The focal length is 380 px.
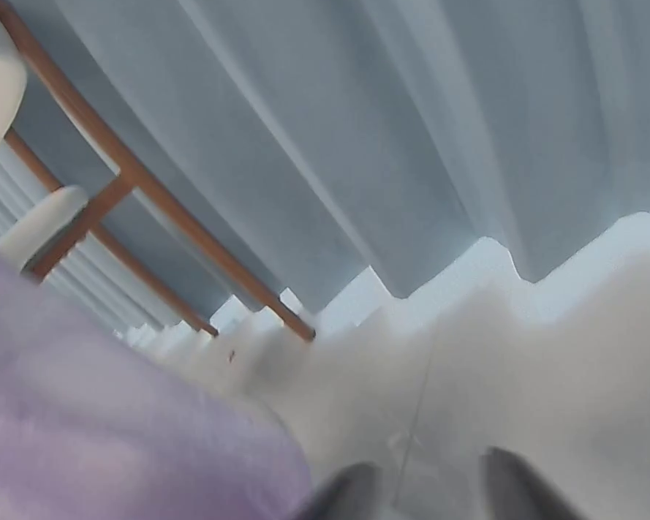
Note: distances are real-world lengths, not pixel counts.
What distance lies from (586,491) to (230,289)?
2.360 ft

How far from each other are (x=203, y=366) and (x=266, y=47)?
72.2 centimetres

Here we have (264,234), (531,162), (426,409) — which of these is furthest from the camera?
(264,234)

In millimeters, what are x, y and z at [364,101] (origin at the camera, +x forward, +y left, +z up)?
(414, -39, 180)

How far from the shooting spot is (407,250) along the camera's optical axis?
0.51 meters

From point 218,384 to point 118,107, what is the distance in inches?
21.57

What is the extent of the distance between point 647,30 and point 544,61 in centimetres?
10.2

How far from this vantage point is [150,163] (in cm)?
56.3

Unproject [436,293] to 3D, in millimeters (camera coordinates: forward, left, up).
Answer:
(579, -174, -53)

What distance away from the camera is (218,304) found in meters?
0.93

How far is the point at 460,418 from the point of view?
0.40 metres

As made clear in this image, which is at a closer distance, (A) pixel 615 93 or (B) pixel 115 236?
(A) pixel 615 93

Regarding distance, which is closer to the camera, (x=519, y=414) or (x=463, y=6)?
(x=463, y=6)

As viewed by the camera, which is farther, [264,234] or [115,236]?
[115,236]

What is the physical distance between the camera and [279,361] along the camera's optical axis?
71.3 cm

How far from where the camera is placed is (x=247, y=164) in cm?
54.6

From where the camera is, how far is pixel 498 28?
267mm

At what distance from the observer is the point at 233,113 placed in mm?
512

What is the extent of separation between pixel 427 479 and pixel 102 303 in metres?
1.14

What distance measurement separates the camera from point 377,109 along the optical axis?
421 millimetres

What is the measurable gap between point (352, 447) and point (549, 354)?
0.924 ft

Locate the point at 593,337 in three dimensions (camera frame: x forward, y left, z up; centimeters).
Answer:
(35.3, -30.1, -9.0)

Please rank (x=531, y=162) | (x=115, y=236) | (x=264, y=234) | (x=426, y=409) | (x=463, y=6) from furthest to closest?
1. (x=115, y=236)
2. (x=264, y=234)
3. (x=426, y=409)
4. (x=531, y=162)
5. (x=463, y=6)
